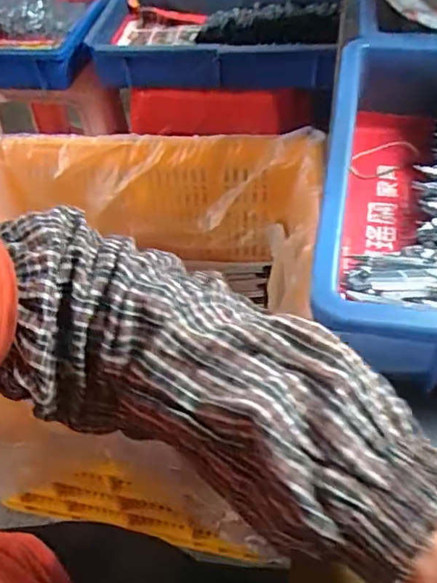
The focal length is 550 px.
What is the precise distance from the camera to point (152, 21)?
104.5 cm

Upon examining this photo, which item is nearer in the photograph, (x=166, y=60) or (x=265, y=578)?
(x=265, y=578)

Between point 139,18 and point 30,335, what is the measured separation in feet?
3.08

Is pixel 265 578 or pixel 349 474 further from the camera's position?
pixel 265 578

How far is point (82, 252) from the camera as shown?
11.28 inches

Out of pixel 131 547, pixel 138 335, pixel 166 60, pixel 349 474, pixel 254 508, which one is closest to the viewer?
pixel 349 474

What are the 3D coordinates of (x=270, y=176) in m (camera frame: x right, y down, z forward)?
(0.069, -0.153, 0.738)

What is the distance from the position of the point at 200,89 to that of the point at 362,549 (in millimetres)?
796

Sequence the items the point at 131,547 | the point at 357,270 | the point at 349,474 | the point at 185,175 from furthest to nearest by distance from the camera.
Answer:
the point at 185,175 > the point at 131,547 > the point at 357,270 > the point at 349,474

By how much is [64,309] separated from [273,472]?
0.456 ft

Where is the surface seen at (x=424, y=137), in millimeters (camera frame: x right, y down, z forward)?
(176, -132, 480)

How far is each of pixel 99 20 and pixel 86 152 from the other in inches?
17.57

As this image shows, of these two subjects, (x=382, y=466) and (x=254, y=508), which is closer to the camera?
(x=382, y=466)

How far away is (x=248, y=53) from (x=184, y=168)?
22.9cm

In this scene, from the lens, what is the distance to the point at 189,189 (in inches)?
29.82

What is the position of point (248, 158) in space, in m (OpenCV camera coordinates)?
(0.038, -0.173, 0.718)

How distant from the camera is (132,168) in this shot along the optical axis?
0.73m

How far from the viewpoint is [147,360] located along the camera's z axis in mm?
253

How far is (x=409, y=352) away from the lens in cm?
28.3

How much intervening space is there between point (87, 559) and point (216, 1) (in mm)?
958

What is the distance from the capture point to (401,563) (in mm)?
195

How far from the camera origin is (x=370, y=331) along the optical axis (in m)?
0.28

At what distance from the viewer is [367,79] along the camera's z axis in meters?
0.47
